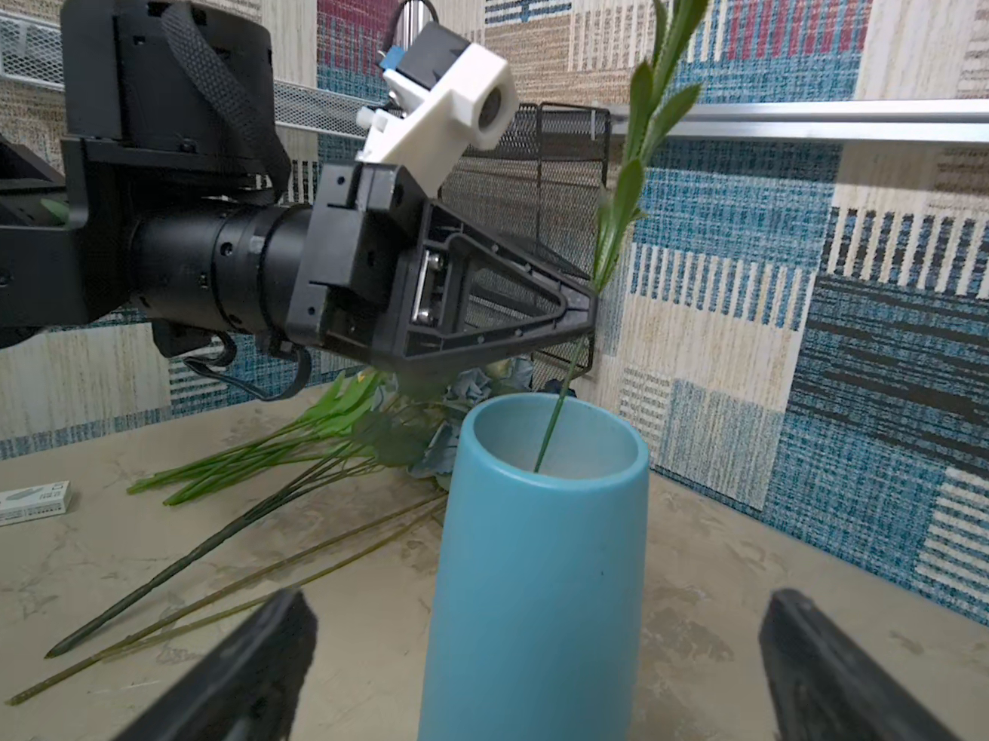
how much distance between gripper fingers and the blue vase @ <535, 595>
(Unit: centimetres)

7.8 centimetres

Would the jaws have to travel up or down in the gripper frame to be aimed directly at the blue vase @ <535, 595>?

down

